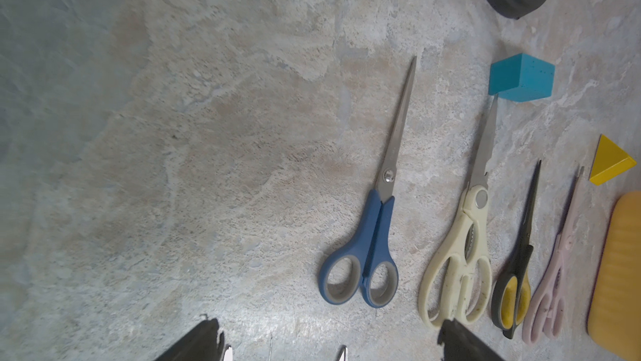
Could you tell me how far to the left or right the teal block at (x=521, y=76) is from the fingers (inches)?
I'd say 5.9 inches to the right.

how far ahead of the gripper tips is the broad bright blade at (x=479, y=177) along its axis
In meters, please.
0.128 meters.

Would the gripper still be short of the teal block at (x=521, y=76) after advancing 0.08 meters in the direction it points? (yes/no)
yes

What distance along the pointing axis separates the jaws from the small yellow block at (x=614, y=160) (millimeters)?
Roughly 218 millimeters ahead of the tips.

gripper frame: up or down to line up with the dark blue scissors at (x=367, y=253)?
It's down.

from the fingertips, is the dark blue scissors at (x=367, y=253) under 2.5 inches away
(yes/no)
no

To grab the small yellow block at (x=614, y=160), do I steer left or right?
It's right for the small yellow block at (x=614, y=160).

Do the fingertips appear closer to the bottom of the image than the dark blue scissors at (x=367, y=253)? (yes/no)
Yes.

